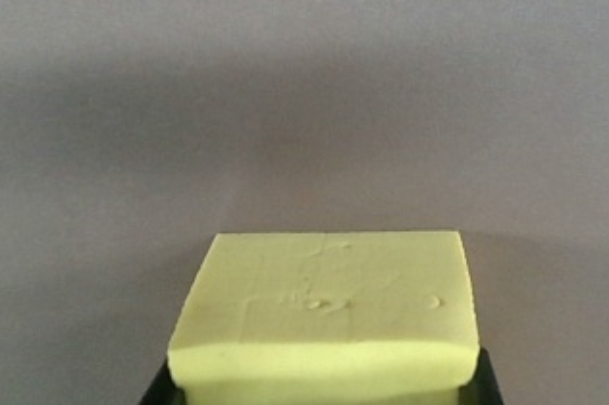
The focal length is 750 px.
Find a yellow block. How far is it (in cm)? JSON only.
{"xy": [326, 350], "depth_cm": 13.8}
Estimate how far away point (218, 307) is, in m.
0.15
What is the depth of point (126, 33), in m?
0.18
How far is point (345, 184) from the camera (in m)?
0.19
